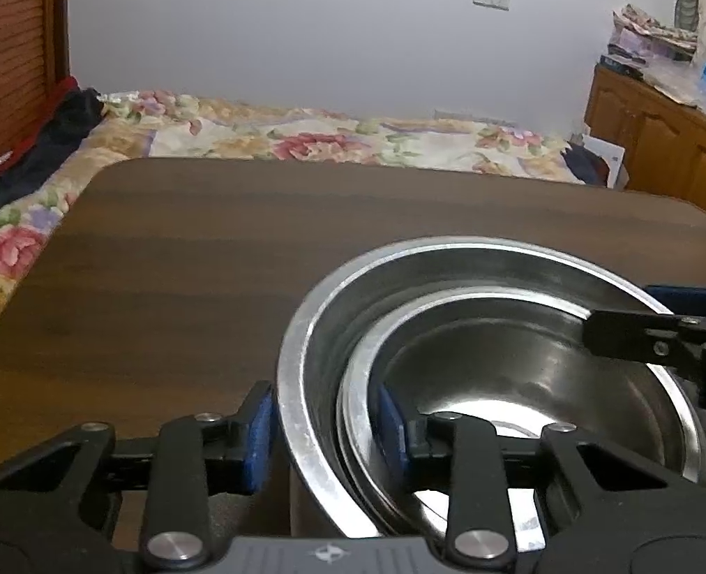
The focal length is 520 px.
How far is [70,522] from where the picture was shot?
0.197 ft

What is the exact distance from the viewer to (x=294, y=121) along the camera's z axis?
4.597 feet

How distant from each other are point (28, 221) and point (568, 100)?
2.338 meters

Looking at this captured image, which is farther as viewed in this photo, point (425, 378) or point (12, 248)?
point (12, 248)

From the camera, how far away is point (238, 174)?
44.5 cm

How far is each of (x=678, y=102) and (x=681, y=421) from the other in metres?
1.976

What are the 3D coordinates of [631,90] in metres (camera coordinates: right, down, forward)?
(1.215, -0.836, 1.895)

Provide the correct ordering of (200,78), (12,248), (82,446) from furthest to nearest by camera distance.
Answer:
(200,78), (12,248), (82,446)

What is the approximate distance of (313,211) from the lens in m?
0.403

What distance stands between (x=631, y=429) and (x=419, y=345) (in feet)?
0.304

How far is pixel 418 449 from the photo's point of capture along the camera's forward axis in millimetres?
106

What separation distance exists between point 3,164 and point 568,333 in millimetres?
1070

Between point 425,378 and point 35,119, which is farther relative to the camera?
point 35,119

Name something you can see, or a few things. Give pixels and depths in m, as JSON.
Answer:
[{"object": "large steel bowl", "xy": [306, 347], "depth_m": 0.157}, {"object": "floral bed", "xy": [328, 138], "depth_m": 1.331}, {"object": "smaller steel bowl", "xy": [536, 375], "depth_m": 0.211}, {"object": "dark wooden table", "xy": [188, 249], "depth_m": 0.340}]

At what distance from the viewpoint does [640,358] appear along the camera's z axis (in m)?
0.170

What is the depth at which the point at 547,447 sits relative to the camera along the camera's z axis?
9.2 cm

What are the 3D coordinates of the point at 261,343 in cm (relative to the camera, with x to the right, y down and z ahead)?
(-4.8, 3.0, 27.3)

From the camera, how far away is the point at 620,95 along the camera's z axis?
77.95 inches
